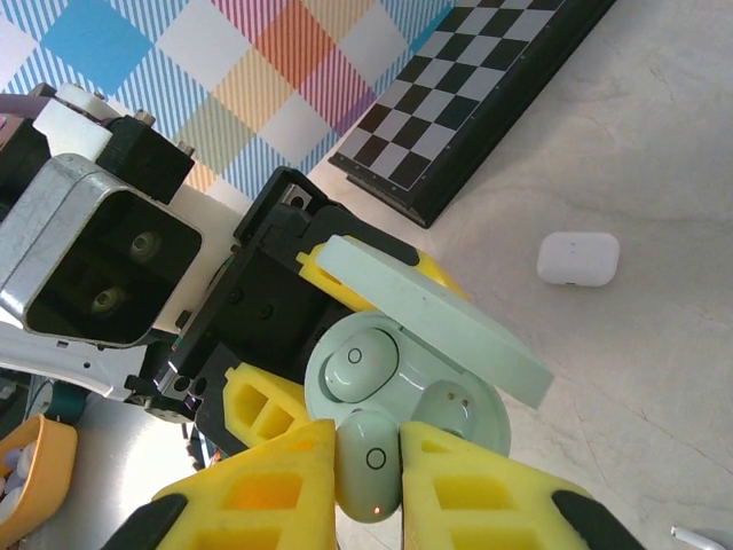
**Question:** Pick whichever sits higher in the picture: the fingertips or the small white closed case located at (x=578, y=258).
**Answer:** In the picture, the small white closed case located at (x=578, y=258) appears higher than the fingertips.

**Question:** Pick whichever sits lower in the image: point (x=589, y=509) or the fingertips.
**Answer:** In the image, point (x=589, y=509) appears lower than the fingertips.

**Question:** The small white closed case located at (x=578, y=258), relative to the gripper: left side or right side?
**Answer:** Pretty sure it's right.

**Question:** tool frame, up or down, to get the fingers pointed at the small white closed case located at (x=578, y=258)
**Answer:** The gripper should go down.

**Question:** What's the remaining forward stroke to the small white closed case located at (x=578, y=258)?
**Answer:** Approx. 254 millimetres.

